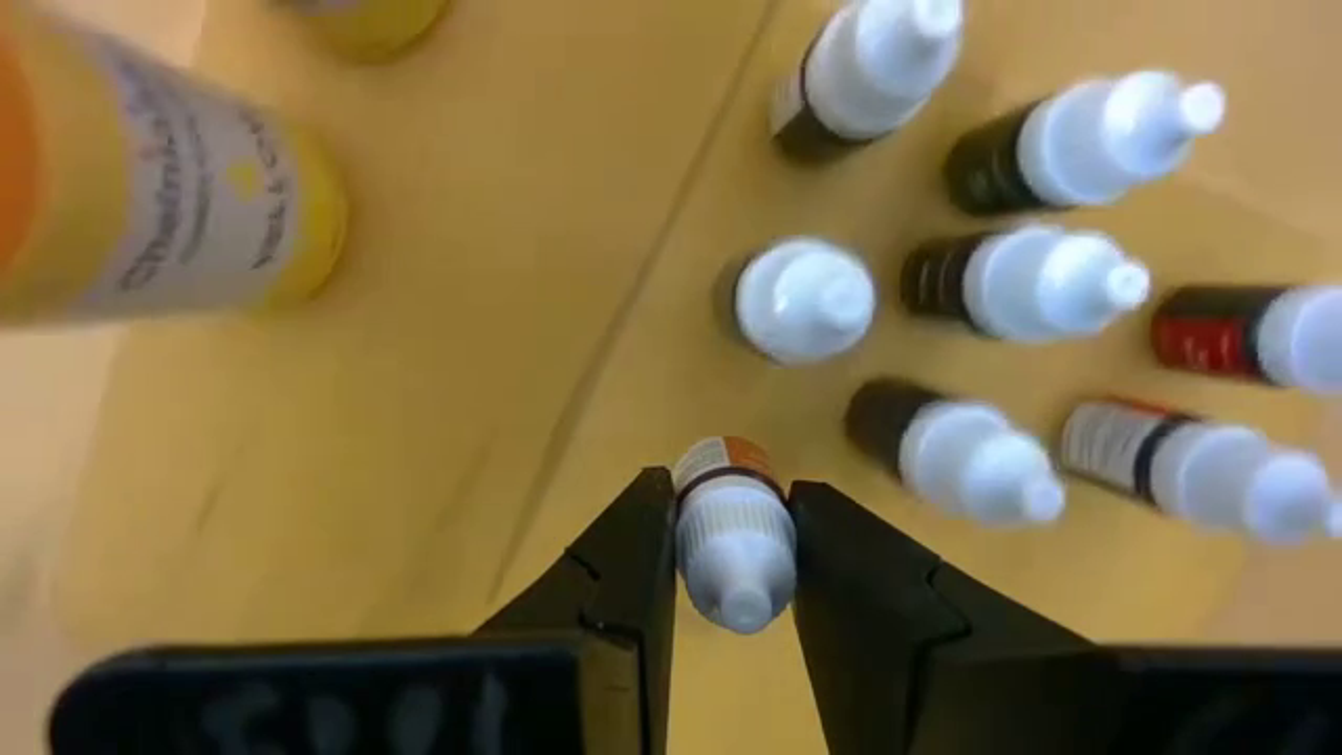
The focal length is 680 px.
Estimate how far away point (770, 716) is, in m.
0.145
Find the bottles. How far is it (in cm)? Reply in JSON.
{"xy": [986, 454], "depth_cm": 9.5}
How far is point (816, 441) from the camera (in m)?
0.137
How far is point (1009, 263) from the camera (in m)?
0.099
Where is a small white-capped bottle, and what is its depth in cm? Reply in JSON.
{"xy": [732, 540], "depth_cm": 8.9}
